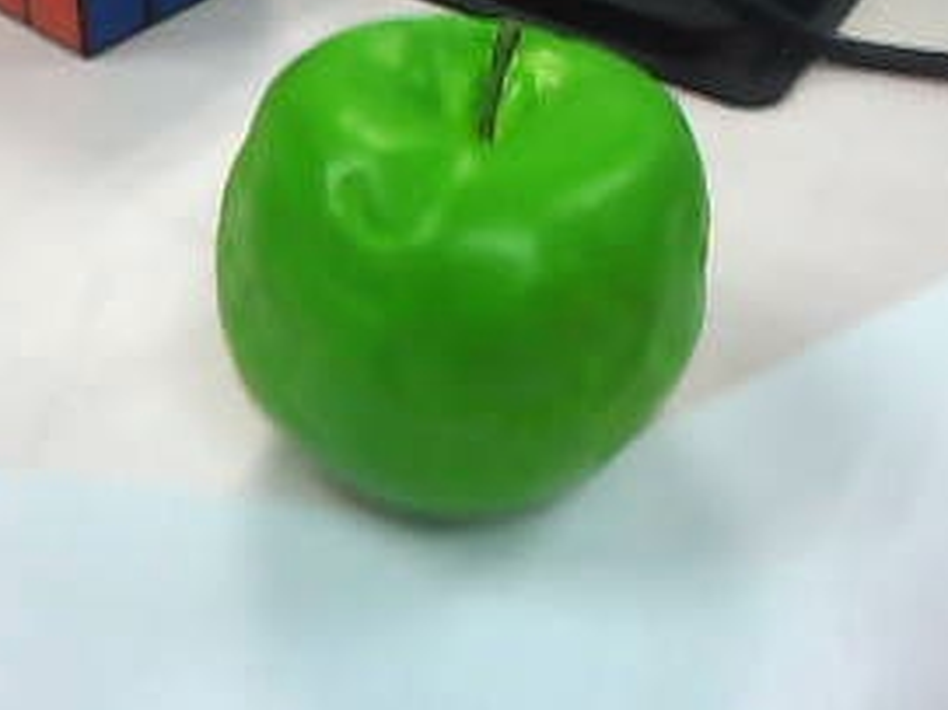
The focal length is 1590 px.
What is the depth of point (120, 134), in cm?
33.9
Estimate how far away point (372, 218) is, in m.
0.221
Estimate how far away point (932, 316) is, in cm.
31.0
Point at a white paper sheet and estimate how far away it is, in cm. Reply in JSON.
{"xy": [771, 669], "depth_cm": 24.2}
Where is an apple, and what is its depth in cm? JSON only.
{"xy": [467, 208], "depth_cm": 22.1}
